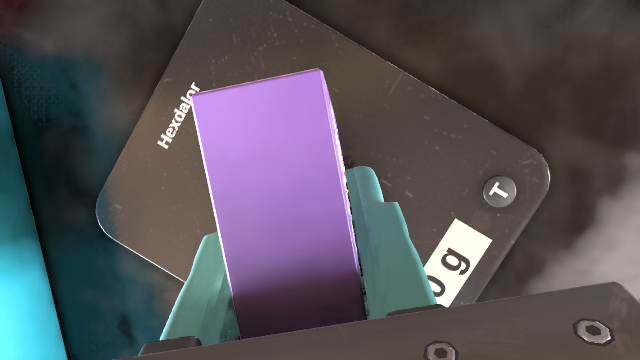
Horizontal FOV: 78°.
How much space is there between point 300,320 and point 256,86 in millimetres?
55

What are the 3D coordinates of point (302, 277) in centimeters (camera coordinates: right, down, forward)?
(-0.4, 2.3, 9.3)

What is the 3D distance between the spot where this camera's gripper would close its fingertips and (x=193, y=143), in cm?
10.5

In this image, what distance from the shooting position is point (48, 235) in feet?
0.841

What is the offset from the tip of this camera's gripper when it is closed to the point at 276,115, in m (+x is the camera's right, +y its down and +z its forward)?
(-0.005, -0.022, -0.062)

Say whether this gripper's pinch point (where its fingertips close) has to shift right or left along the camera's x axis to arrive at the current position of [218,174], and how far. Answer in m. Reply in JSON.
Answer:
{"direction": "left", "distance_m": 0.019}

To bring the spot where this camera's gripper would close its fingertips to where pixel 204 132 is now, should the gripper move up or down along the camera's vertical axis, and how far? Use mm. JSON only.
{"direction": "up", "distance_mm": 18}

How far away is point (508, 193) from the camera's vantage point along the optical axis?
0.714 ft

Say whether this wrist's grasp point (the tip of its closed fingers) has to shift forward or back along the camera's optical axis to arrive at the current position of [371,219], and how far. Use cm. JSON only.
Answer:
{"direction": "back", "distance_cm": 4.1}

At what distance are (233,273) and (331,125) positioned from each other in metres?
0.042

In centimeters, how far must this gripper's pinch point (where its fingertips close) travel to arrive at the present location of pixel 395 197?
8.6

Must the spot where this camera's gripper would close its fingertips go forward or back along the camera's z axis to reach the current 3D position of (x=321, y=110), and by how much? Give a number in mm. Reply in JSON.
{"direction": "back", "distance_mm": 63}

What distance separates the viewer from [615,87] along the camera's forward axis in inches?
9.04

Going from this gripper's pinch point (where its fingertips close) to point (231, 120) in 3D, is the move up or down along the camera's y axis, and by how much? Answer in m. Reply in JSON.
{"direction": "up", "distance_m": 0.021}

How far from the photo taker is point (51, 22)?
0.245m

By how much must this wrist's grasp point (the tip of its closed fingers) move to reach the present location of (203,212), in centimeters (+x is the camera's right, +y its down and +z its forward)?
(-6.3, 1.1, 7.8)

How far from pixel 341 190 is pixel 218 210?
0.029 m

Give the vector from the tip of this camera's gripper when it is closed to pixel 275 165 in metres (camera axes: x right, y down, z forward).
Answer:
(-0.005, -0.011, -0.061)

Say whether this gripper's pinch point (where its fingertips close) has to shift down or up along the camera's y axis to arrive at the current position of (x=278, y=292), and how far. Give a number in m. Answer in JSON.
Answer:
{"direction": "down", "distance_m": 0.019}

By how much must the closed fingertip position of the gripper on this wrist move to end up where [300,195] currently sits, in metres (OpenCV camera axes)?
(0.000, -0.004, -0.061)
